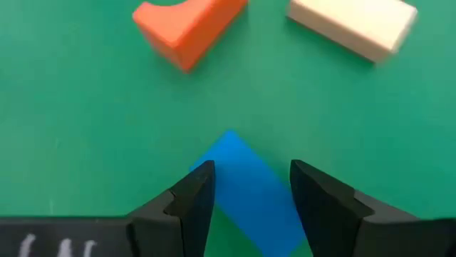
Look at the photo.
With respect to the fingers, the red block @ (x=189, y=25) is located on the left.
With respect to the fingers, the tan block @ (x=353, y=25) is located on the right.
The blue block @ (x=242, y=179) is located 2 cm from the end effector's fingertips.
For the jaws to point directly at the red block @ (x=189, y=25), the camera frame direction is up.
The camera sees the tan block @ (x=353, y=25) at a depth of 13 cm.
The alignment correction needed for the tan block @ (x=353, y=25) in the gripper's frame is 6 cm right and 7 cm up.
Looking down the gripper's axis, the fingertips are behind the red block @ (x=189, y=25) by 3 cm.
